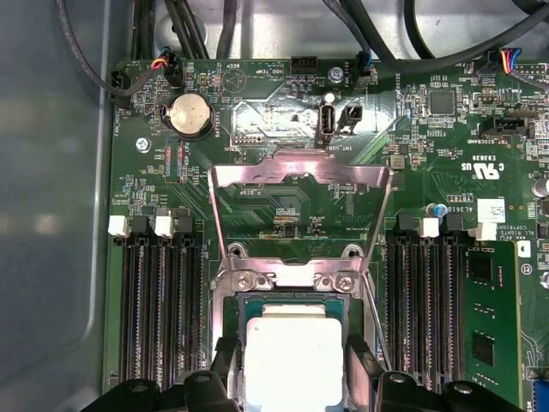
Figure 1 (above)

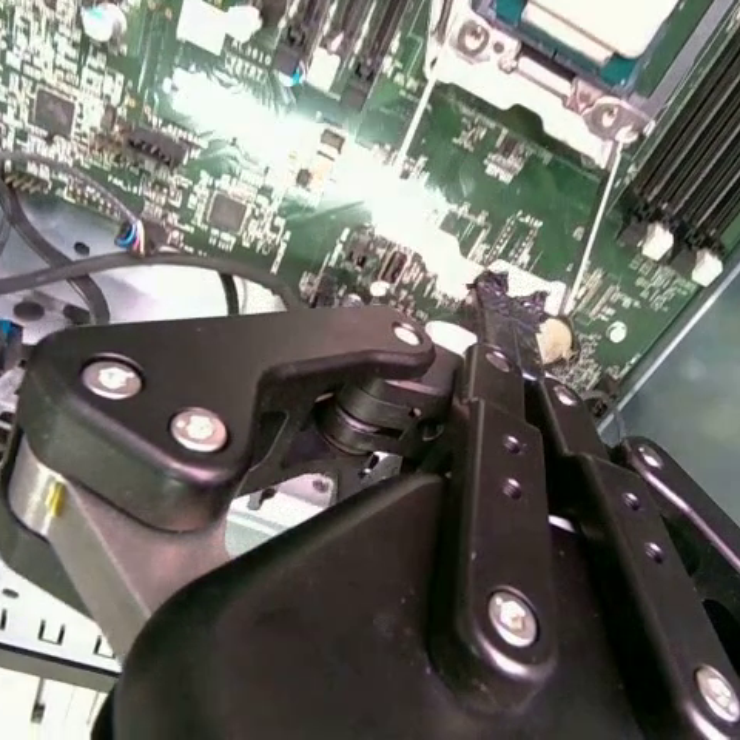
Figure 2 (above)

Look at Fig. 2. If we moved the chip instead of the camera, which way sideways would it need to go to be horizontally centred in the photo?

right

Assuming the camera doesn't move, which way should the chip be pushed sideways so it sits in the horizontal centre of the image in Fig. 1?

left

